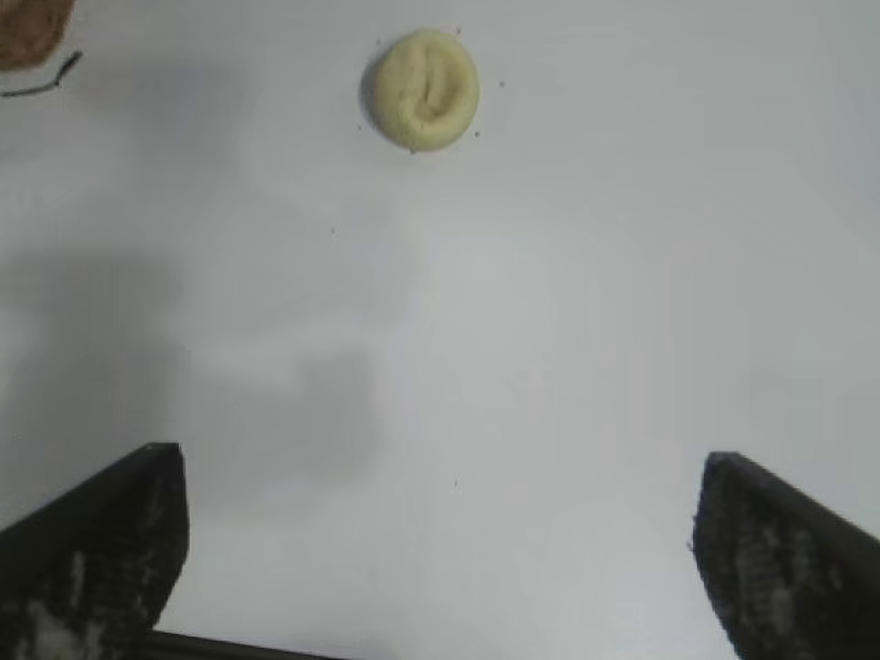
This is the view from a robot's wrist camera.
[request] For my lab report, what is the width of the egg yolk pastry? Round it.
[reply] 6 cm
